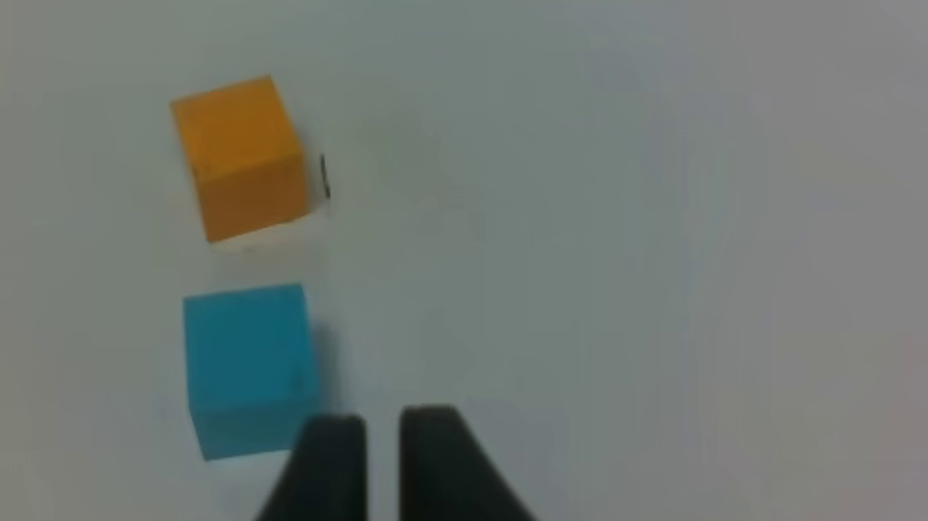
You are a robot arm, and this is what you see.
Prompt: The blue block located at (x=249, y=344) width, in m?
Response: 0.040 metres wide.

